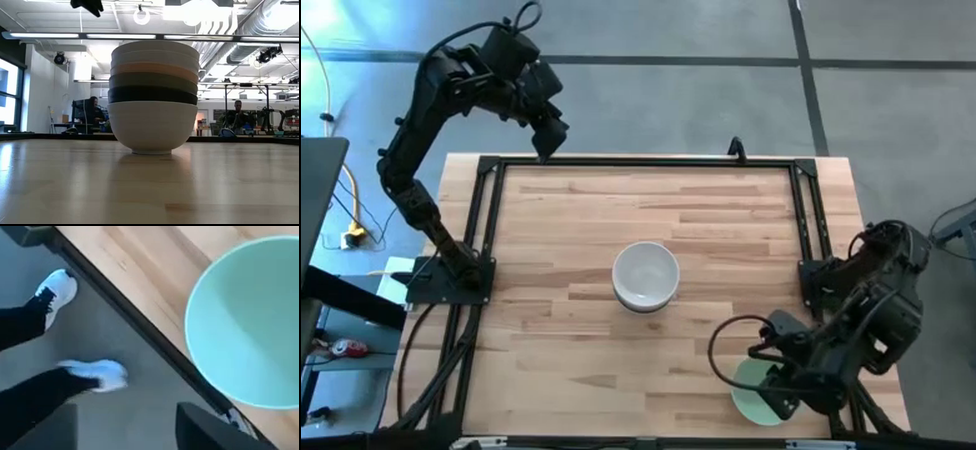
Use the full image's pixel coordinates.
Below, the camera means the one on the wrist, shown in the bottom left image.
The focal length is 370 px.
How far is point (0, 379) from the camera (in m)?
1.63
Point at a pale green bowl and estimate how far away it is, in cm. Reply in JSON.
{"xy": [284, 321], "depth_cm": 36.8}
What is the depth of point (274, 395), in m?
0.34
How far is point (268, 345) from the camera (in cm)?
37.8
